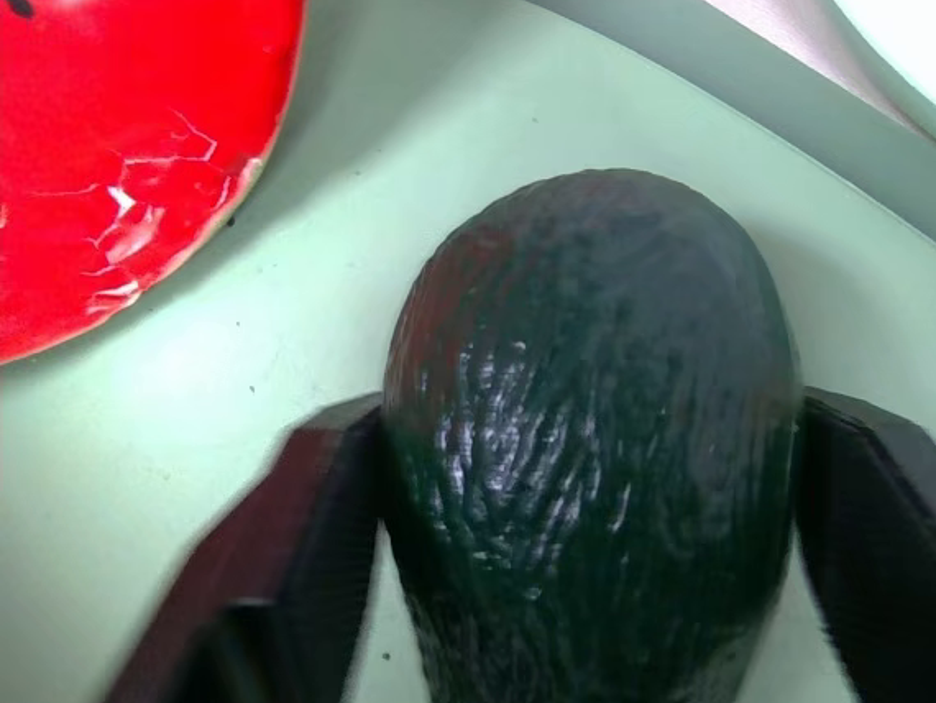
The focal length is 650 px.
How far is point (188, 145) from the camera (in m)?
0.104
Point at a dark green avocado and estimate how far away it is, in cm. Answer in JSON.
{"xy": [593, 391], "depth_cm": 6.8}
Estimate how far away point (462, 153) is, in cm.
12.4
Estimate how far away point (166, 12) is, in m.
0.094
